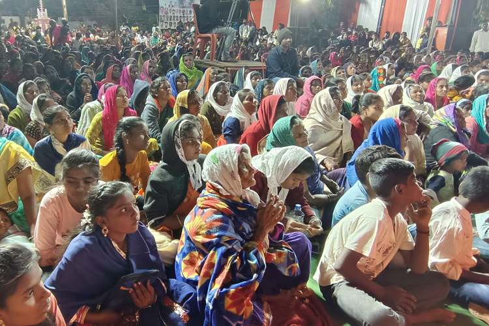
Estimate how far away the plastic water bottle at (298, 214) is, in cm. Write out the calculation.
Edges: (299, 204), (299, 222)
True span ≈ 13.5 cm
Span in pixels = 222 - 204 = 18 px
Focal length ≈ 350 px
Distance from the camera = focal length * true span / span in pixels = 350 * 13.5 / 18 = 262.5 cm
